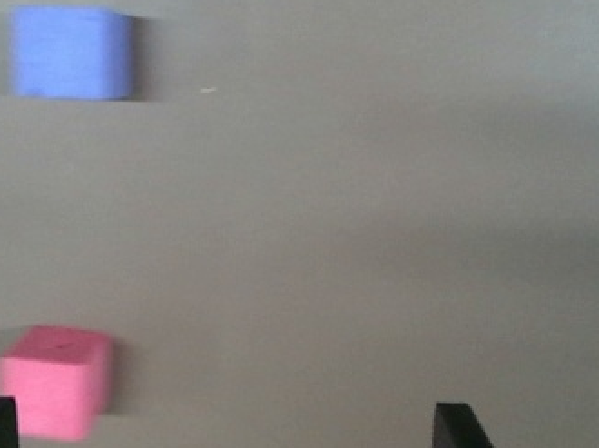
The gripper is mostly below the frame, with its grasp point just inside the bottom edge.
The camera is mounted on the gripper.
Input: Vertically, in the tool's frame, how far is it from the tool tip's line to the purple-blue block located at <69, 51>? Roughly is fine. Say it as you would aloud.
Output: up: twelve centimetres
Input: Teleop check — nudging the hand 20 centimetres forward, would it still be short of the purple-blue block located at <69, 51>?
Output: yes
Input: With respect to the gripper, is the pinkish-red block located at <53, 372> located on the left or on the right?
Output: left
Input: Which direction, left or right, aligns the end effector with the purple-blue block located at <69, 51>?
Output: left
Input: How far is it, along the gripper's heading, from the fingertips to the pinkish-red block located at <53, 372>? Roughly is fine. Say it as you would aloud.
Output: thirty-two centimetres
